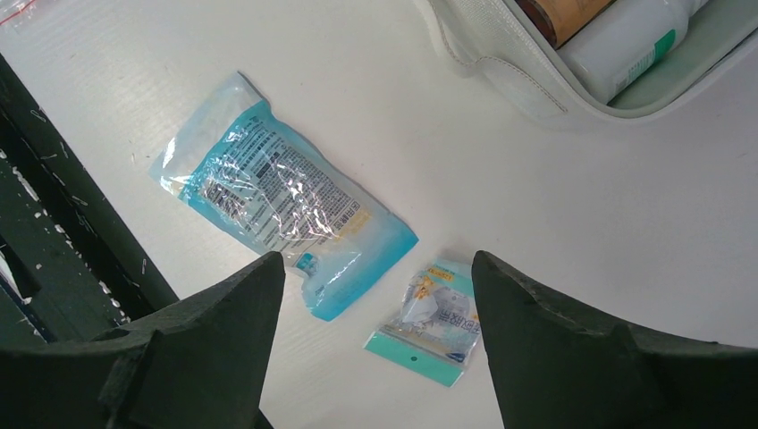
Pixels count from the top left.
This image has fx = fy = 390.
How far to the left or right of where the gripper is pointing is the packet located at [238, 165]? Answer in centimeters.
9.4 left

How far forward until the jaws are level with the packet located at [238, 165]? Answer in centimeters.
10.7

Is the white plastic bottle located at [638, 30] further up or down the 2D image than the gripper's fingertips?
up

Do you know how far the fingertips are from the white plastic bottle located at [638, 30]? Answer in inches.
7.8

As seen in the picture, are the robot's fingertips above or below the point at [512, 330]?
above

